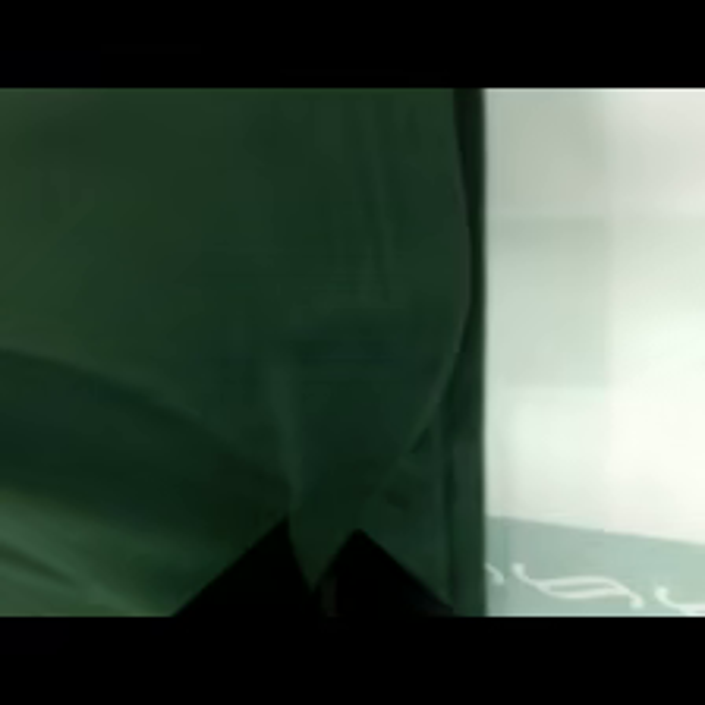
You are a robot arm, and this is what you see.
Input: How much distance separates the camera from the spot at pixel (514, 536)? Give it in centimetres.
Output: around 21.0 cm
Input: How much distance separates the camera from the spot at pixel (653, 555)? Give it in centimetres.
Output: around 19.3 cm
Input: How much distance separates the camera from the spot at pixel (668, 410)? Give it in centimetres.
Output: around 17.2 cm
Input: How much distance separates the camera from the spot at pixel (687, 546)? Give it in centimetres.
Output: around 18.7 cm
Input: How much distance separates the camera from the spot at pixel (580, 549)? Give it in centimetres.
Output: around 20.2 cm
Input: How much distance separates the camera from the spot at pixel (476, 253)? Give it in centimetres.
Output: around 17.3 cm
